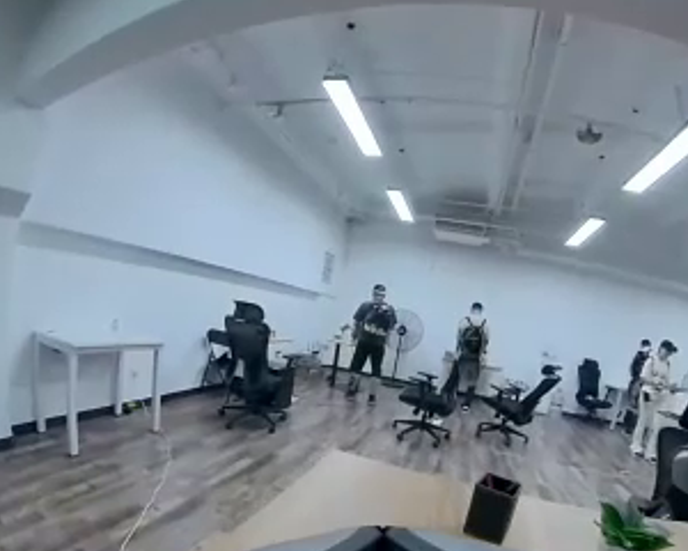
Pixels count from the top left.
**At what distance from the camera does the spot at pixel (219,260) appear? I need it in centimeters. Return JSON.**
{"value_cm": 384.2}

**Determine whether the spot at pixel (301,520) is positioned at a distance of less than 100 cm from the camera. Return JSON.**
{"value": true}

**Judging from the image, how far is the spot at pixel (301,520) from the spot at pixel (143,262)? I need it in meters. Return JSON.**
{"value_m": 3.026}

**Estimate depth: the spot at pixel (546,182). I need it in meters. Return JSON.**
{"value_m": 4.591}

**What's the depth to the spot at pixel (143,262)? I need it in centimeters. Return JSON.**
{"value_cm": 299.5}

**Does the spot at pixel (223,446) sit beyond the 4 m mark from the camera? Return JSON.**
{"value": false}

